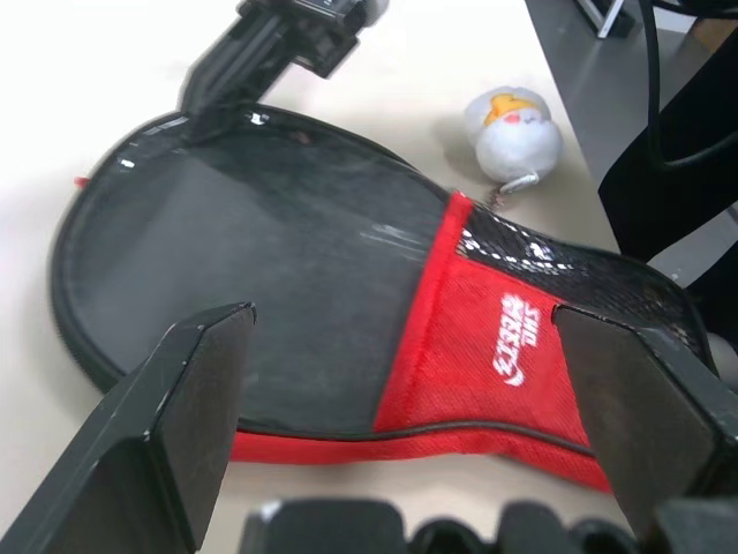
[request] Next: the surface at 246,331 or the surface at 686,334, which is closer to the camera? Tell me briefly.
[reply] The surface at 246,331.
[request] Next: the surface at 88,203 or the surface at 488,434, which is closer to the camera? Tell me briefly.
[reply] The surface at 488,434.
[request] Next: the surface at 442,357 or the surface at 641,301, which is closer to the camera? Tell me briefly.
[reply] The surface at 442,357.
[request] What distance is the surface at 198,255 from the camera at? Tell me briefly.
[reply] 8.0 inches.
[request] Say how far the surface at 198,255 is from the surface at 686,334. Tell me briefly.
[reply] Straight line: 8.8 inches.
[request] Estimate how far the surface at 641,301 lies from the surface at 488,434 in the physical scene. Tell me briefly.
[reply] Somewhere around 4.3 inches.
